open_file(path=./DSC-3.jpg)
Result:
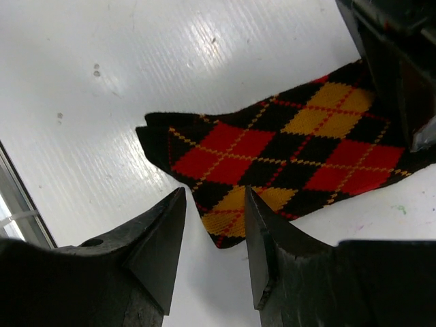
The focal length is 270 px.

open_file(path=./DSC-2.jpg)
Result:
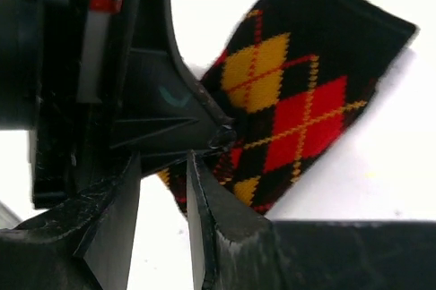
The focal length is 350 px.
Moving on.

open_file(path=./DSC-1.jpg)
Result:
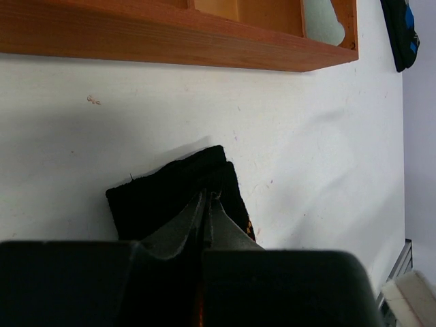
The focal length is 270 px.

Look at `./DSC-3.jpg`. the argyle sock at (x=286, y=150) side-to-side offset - Right: 43 mm.
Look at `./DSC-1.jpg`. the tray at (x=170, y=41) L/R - Left.
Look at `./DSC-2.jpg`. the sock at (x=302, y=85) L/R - Right.
